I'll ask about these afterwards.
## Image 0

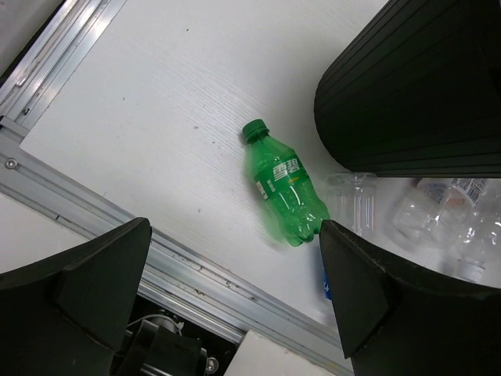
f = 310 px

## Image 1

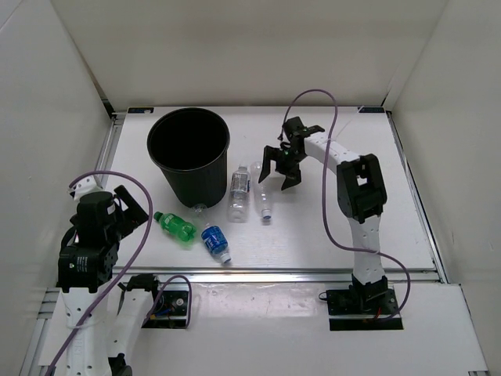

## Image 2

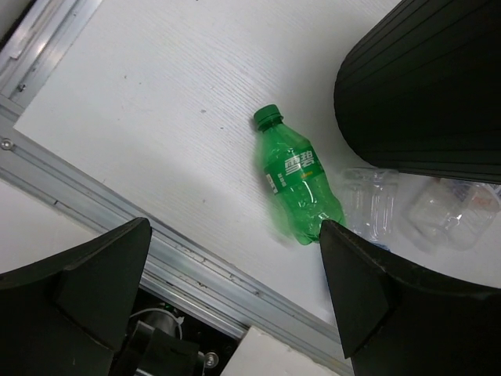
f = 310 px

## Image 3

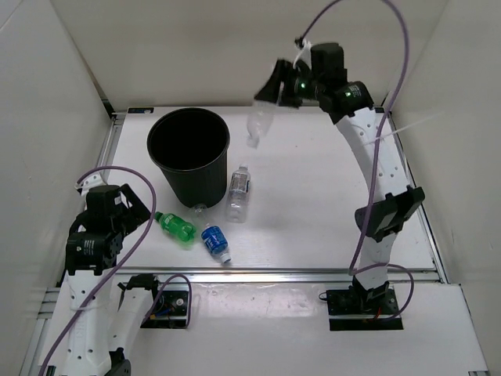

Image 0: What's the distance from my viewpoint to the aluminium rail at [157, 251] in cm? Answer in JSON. {"value_cm": 38.0}
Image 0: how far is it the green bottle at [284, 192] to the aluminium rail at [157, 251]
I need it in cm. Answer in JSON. {"value_cm": 17.2}
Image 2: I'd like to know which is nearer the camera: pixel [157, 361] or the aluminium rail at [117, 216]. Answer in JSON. {"value": "pixel [157, 361]"}
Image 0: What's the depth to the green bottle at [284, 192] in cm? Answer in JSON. {"value_cm": 35.0}
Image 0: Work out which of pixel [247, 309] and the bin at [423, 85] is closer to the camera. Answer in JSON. {"value": "bin at [423, 85]"}
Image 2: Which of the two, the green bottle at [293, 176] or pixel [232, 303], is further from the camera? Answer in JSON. {"value": "pixel [232, 303]"}
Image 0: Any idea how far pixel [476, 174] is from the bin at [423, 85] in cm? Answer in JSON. {"value_cm": 9.4}
